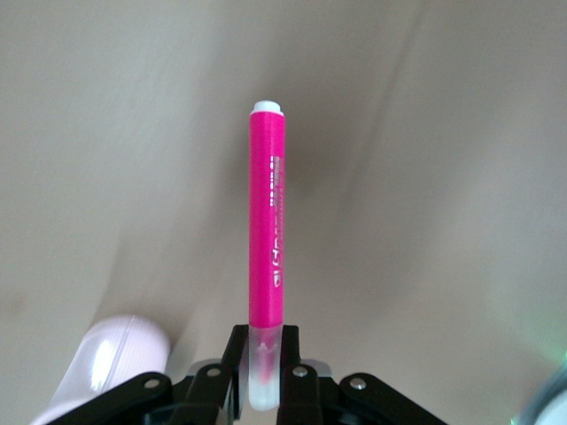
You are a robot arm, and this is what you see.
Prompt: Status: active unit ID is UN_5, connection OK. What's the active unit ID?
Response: The active unit ID is UN_5.

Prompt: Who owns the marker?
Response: I can't tell who owns it from the photo.

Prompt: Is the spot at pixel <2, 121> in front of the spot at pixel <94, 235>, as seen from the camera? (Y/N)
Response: Y

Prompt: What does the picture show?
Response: A bright pink marker with a translucent cap is held upright by a black gripper against a plain pale background, with a whitish rounded object at the lower left.

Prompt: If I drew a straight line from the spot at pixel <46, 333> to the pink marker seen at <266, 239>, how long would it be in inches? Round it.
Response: 11 inches

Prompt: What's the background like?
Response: It is a plain, pale greyish-beige surface with soft shadows.

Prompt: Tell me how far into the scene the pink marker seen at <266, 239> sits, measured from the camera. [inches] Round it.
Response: 6 inches

